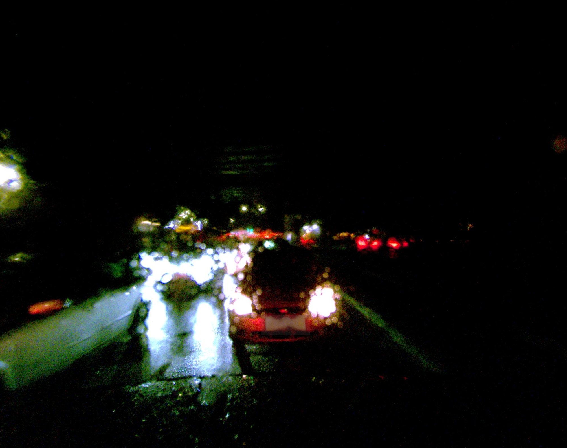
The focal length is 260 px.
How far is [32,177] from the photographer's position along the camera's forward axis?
44.2 feet

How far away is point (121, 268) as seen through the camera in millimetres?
4231

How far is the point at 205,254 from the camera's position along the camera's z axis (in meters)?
10.2

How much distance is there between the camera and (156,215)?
25.1 metres

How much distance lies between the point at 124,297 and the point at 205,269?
4.58 m

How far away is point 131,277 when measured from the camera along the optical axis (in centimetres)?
442

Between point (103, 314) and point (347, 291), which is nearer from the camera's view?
point (103, 314)

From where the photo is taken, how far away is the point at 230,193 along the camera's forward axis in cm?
1895

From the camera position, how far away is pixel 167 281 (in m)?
7.95

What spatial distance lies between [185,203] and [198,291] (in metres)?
16.9

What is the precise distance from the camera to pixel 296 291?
3.89 metres

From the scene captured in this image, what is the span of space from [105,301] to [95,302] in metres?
0.14

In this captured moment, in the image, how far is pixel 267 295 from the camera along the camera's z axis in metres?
3.82

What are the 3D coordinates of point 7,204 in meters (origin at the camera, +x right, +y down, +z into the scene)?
(-12.03, -0.84, 11.29)

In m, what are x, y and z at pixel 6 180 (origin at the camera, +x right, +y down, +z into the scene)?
(-12.08, -1.91, 11.38)

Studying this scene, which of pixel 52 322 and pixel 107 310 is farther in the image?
pixel 107 310

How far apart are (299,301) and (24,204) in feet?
49.5

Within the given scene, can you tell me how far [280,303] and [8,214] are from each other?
1434 cm

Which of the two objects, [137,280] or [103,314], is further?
[137,280]

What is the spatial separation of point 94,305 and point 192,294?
494 cm

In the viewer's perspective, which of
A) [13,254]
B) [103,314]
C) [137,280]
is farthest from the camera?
[13,254]

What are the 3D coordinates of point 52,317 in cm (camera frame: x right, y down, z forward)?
(-223, 90, 241)

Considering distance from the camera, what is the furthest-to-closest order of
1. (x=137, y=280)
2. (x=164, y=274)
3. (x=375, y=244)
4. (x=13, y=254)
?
(x=375, y=244) > (x=13, y=254) > (x=164, y=274) > (x=137, y=280)
